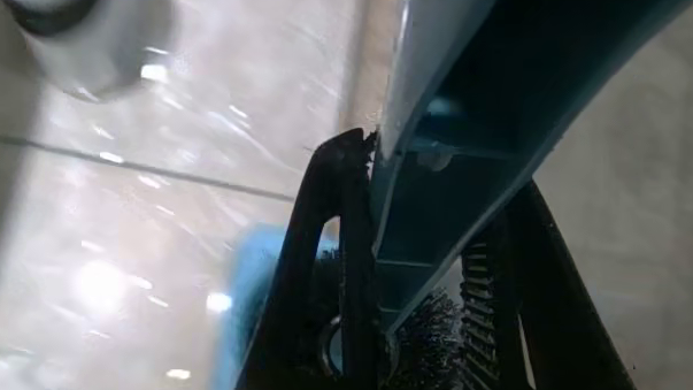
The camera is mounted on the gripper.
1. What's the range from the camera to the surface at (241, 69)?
Around 56.7 centimetres
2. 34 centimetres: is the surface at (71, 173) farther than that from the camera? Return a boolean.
True
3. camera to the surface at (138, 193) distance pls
Around 54.0 centimetres
